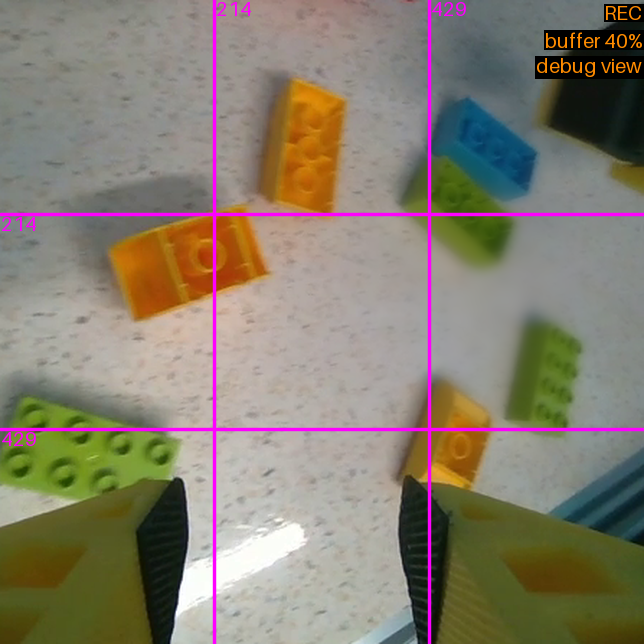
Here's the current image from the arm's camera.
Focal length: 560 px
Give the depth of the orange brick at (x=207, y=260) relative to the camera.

The camera is 22.2 cm from the orange brick at (x=207, y=260).

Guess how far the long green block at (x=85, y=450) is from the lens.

About 21.1 cm.

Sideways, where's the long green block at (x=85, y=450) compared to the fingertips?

Looks like 7.9 cm to the left.

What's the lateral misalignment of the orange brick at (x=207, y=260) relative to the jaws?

3.5 cm to the left, roughly.

